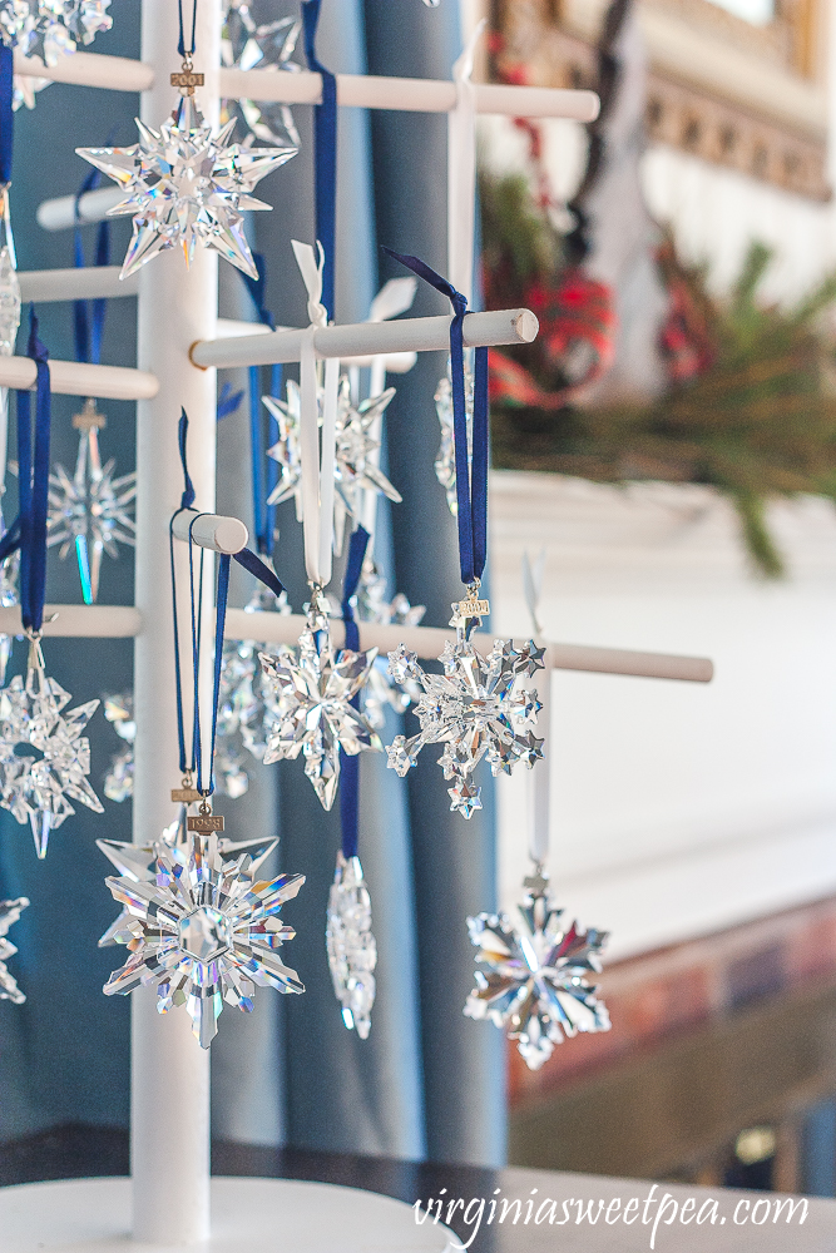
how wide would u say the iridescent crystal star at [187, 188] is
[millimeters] 64 mm or so.
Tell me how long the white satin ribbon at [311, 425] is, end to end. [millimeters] It measures roughly 110 mm.
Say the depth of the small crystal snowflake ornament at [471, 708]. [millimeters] It's roughly 653 mm from the lens.
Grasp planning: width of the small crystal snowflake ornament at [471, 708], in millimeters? 46 mm or so.
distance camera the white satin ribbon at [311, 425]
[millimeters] About 682 mm from the camera.
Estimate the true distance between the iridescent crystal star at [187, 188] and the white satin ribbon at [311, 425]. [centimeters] That's roughly 8.4 cm.
